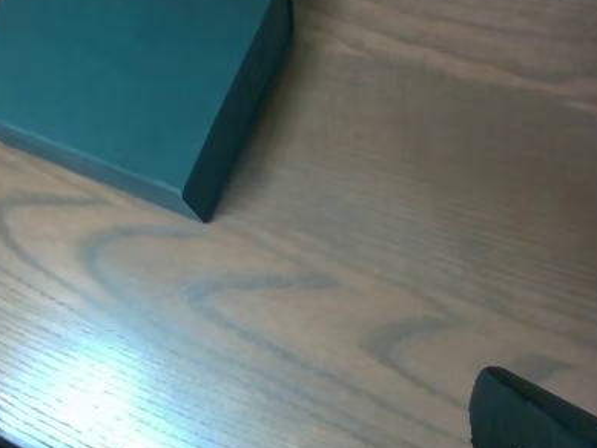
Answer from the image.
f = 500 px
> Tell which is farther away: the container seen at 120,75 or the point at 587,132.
The point at 587,132.
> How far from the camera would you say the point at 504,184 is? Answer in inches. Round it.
15 inches.
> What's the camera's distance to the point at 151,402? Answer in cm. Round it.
36 centimetres.
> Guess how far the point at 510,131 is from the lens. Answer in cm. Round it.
39 centimetres.
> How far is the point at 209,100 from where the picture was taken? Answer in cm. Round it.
32 centimetres.
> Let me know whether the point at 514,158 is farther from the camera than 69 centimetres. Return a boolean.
False
